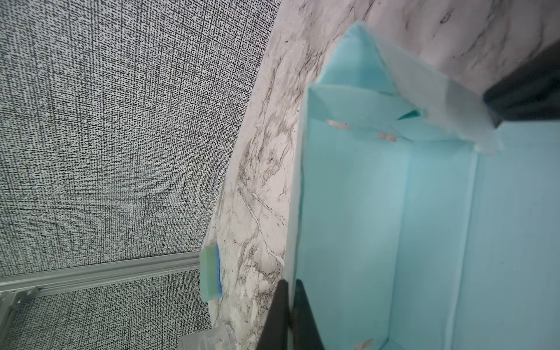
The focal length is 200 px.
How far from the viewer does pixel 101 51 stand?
1.002 feet

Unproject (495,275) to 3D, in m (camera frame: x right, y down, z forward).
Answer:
(0.115, 0.049, 0.109)

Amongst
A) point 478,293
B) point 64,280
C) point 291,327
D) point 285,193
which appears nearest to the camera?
point 291,327

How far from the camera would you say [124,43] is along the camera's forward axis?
1.021 ft

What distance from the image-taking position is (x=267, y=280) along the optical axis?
11.96 inches

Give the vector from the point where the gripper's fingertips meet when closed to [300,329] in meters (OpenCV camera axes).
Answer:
(0.005, -0.005, -0.030)

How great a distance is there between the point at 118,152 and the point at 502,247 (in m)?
0.55

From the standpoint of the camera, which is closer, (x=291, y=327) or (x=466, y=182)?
(x=291, y=327)

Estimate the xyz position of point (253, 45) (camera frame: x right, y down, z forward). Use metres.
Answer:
(-0.068, -0.247, 0.382)

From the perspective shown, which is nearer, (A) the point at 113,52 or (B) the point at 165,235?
(A) the point at 113,52

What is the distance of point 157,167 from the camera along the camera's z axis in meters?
0.45

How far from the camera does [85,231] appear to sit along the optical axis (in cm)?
45.8

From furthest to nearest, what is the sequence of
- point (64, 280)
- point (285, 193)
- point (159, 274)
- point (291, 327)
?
point (159, 274)
point (64, 280)
point (285, 193)
point (291, 327)

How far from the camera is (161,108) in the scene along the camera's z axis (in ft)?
1.26

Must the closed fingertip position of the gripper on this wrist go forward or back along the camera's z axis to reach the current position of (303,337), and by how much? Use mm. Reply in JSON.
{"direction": "back", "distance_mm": 33}

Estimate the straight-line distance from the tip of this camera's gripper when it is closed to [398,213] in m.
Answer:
0.10

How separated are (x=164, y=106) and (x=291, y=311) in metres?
0.44

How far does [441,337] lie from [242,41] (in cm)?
46.1

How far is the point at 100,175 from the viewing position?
40.6 cm

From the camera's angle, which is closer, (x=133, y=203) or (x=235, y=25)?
(x=235, y=25)

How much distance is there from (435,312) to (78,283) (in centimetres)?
74.8

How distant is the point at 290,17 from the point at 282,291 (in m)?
0.35

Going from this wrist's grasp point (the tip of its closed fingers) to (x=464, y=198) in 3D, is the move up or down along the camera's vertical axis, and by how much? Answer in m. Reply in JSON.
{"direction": "up", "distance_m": 0.040}

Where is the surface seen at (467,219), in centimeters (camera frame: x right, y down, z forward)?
(10.9, 2.2, 11.9)

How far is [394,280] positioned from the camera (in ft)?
0.49

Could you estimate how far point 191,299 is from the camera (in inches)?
23.09

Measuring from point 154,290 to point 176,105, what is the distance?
0.50m
